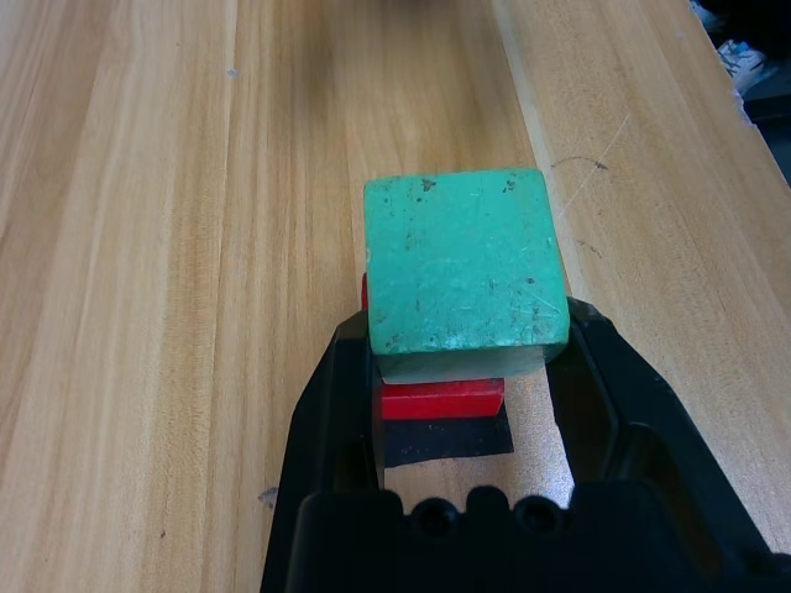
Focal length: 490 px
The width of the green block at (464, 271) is 0.039 m.
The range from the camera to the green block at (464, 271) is 0.097 m.
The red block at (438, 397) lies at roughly 0.135 m from the camera.
